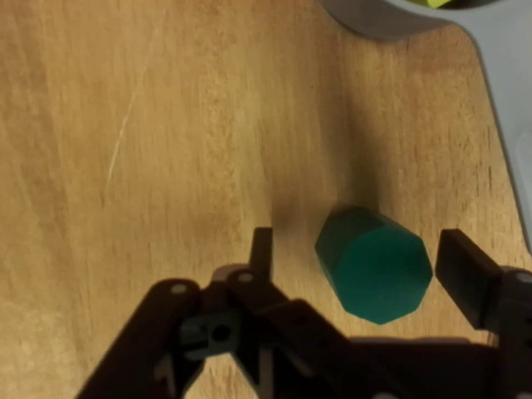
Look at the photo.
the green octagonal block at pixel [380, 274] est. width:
5.0cm
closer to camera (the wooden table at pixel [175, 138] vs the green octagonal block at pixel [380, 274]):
the green octagonal block
